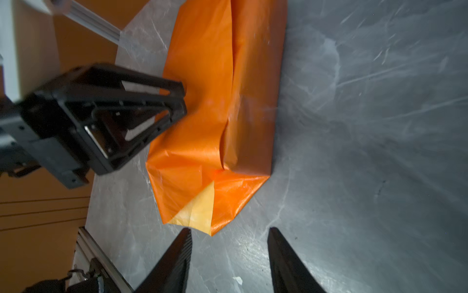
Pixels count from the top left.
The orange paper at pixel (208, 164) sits 0.06 m from the gripper's fingertips.
